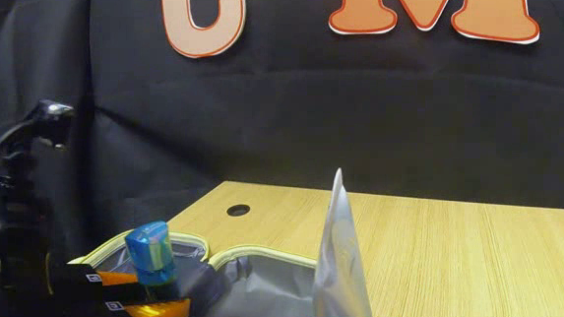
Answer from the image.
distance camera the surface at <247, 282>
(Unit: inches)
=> Around 17.3 in.
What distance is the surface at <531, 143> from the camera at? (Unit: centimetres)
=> The camera is 43.2 cm from the surface at <531, 143>.
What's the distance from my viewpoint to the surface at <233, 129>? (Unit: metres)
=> Close to 0.705 m.
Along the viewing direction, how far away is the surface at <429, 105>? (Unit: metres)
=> 0.497 m or so.
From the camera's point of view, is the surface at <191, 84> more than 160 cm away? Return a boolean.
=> False
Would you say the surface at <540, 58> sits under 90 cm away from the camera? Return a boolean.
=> True
